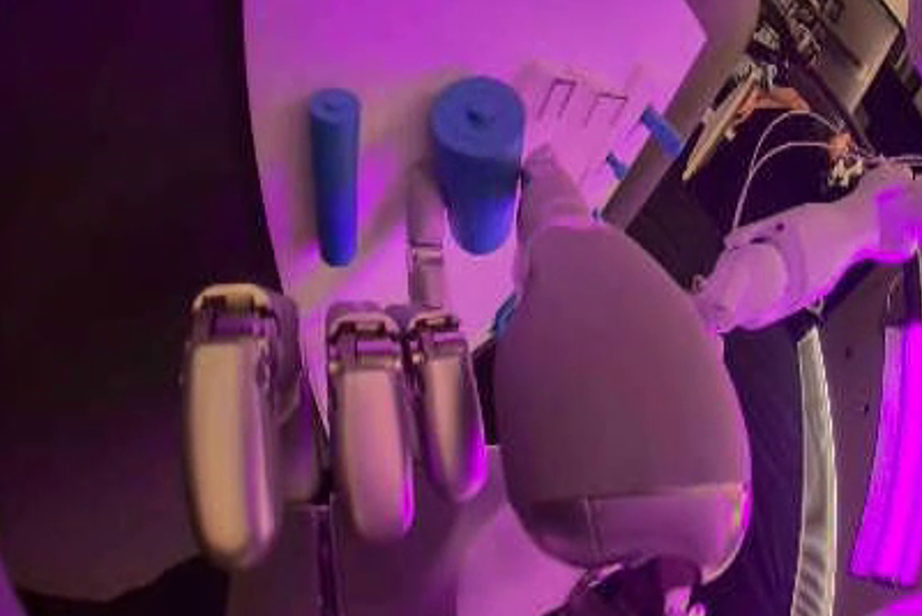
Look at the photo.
> What is the length of the thinner blue rod at column 335, row 171 at its widest or tallest, whichever is longer? Roughly is fine.
Approx. 47 millimetres.
